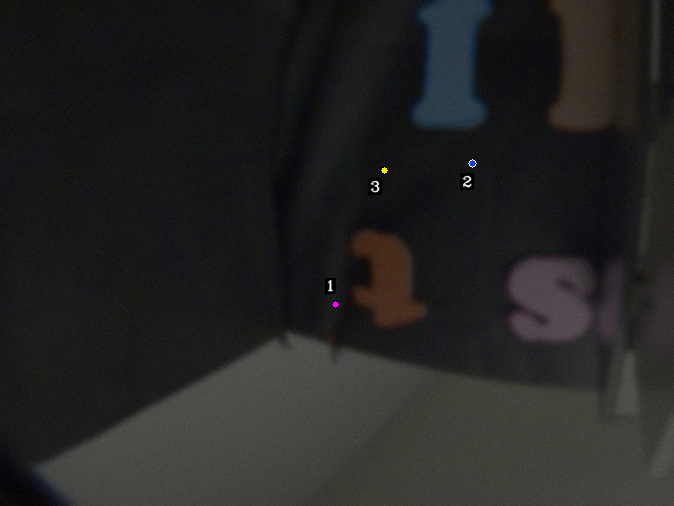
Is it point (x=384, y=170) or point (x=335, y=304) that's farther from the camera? point (x=335, y=304)
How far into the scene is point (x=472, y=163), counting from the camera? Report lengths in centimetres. 87.7
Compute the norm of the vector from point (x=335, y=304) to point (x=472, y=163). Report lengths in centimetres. 63.2
